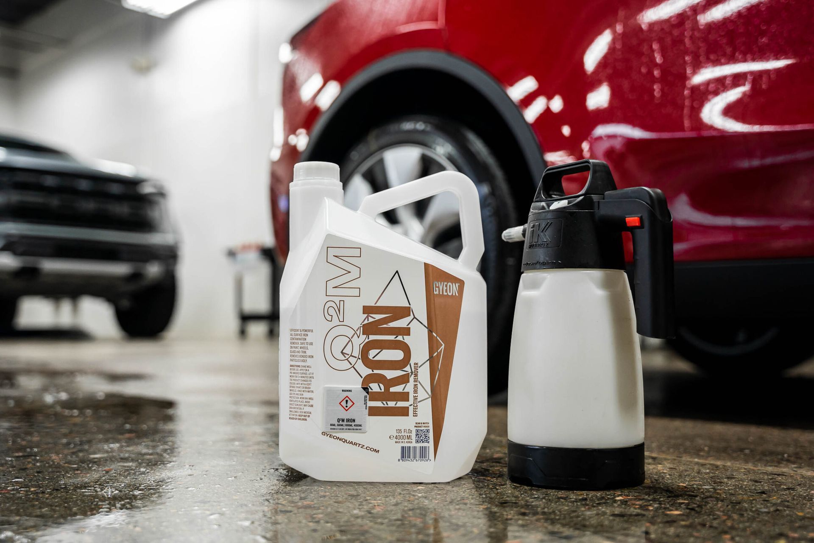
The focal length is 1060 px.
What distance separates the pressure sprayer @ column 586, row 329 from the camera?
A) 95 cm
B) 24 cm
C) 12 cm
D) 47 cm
A

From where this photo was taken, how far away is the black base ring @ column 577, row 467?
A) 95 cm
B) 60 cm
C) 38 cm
A

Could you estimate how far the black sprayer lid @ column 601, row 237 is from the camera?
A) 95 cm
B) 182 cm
A

